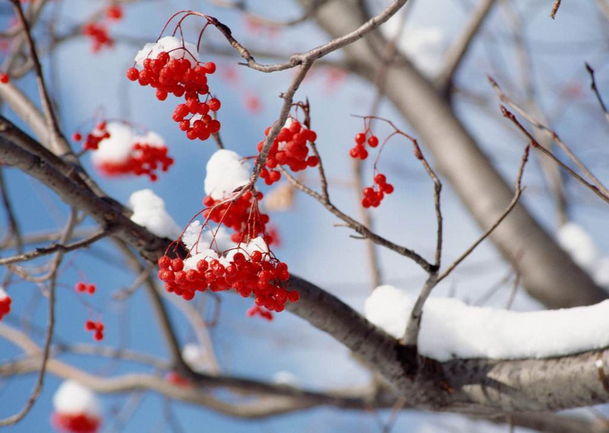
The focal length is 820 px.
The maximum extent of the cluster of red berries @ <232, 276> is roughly 10.4 centimetres.
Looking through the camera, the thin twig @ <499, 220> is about 65.8 centimetres away.
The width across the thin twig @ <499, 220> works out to 0.4 centimetres.
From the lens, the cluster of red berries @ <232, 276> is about 60.0 centimetres away.
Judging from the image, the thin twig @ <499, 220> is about 13.2 centimetres long.
